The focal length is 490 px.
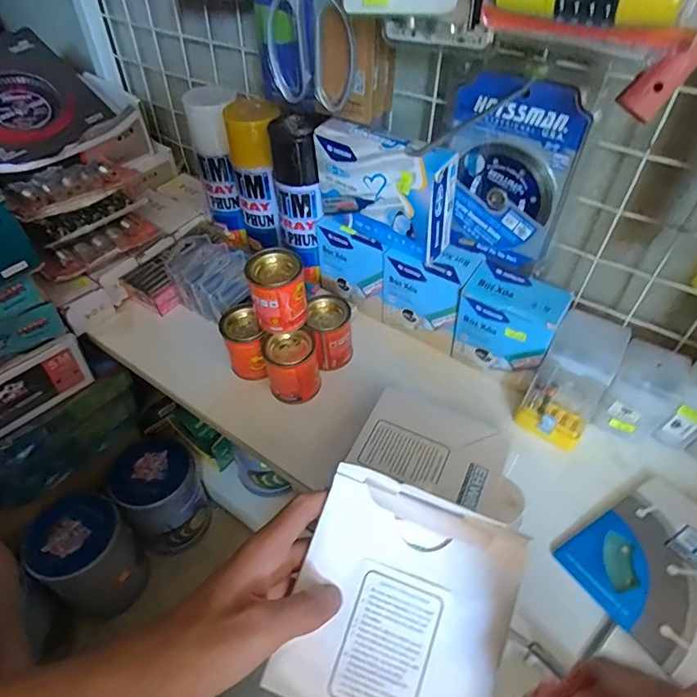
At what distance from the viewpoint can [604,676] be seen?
21.7 cm

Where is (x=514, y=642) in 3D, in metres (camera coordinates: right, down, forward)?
(0.127, 0.226, 0.373)

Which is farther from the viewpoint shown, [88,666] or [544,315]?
[544,315]

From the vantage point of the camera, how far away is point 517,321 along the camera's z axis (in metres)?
0.46

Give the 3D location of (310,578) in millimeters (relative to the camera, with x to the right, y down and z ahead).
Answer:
(-24, 144, 304)

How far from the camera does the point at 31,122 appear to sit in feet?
2.03

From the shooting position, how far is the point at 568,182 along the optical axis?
1.405ft

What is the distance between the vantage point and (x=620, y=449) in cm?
47.9

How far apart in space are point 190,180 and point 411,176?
43.1cm

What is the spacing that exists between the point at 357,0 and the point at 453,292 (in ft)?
0.87

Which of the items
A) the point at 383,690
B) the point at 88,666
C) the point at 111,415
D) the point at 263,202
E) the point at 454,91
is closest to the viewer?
the point at 88,666

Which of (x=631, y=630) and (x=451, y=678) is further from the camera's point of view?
(x=631, y=630)

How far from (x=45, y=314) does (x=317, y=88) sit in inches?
14.71

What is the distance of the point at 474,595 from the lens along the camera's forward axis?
0.30 metres

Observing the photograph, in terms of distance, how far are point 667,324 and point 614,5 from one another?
0.35 m

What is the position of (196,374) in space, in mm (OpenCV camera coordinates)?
(-207, 35, 663)

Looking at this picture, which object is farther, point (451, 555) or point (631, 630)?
point (631, 630)

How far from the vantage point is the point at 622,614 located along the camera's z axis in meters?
0.37

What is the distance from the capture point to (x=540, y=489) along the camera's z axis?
0.46 metres

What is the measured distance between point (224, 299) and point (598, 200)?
399mm

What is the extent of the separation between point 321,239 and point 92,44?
0.51m

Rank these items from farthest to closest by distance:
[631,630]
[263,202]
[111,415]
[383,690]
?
[111,415] → [263,202] → [631,630] → [383,690]

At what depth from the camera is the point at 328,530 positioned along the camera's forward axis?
0.31 meters
